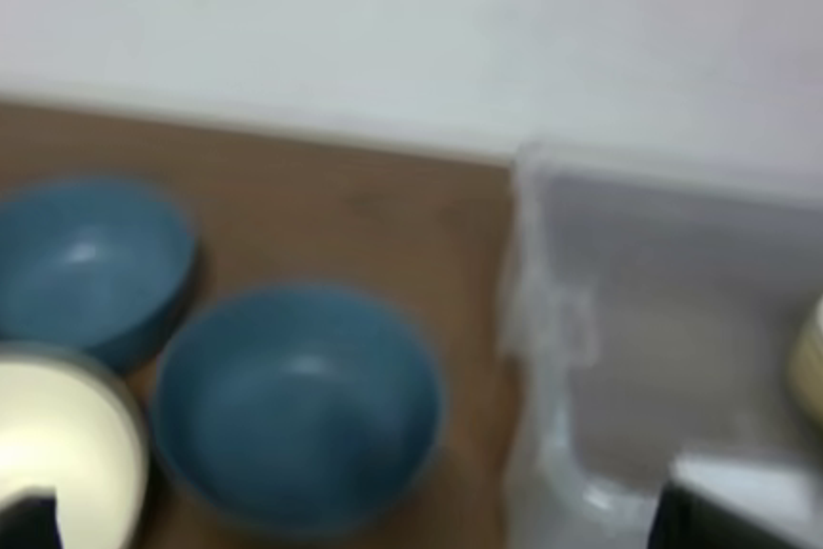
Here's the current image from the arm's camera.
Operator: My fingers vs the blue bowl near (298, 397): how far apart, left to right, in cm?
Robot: 3.2 centimetres left
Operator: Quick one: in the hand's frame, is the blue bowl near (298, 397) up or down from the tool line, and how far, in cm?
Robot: 17.2 centimetres down
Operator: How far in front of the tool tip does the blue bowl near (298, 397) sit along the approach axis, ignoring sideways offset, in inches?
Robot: 11.0 inches
